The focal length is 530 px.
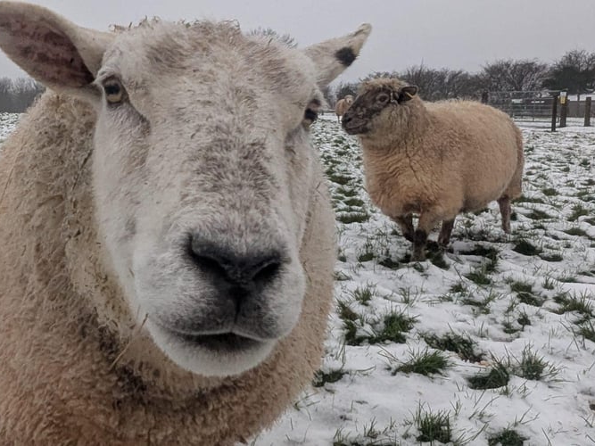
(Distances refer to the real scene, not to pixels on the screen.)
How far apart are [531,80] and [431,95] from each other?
2277 cm

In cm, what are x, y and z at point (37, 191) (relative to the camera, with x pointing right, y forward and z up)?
(-94, 188, 11)

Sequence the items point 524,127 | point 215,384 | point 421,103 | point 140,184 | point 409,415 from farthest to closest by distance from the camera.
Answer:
point 524,127 → point 421,103 → point 409,415 → point 215,384 → point 140,184

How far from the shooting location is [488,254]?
569cm

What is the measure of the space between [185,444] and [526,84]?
53203mm

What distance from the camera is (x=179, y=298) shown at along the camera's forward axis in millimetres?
1237

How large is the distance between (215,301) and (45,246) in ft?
3.07

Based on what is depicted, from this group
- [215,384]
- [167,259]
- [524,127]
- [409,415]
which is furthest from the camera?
[524,127]

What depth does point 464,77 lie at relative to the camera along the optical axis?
41587 millimetres

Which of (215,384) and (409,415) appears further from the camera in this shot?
(409,415)

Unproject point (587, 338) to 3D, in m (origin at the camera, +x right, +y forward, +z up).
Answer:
(2.01, 3.70, -0.80)

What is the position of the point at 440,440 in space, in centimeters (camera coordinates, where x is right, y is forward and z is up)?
(71, 265, -109)

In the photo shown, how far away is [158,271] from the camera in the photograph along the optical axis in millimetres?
1279

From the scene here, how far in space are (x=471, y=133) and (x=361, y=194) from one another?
2.32 meters

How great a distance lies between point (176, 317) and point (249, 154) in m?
0.49

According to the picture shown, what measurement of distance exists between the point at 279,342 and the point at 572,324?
9.33 feet

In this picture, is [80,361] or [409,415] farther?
[409,415]

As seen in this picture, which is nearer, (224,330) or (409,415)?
(224,330)

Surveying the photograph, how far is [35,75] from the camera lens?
5.75ft

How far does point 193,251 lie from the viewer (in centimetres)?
123

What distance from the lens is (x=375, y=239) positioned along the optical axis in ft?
20.0

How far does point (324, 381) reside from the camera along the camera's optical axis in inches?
123

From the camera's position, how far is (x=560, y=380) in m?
3.15
